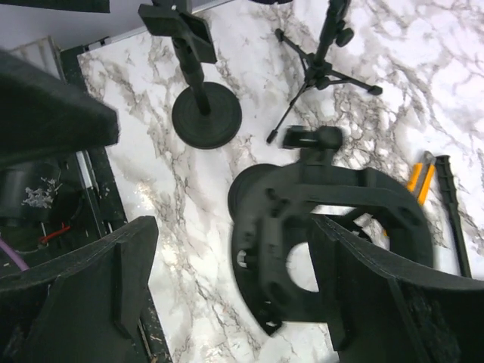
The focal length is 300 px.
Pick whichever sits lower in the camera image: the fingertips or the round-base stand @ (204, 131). The fingertips.
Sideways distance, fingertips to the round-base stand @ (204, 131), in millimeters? 52 millimeters to the left.
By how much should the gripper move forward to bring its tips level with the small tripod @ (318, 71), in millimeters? About 302 millimeters.
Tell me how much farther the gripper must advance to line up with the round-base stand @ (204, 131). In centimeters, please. About 27.1 centimeters.
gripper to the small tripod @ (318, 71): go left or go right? Right.
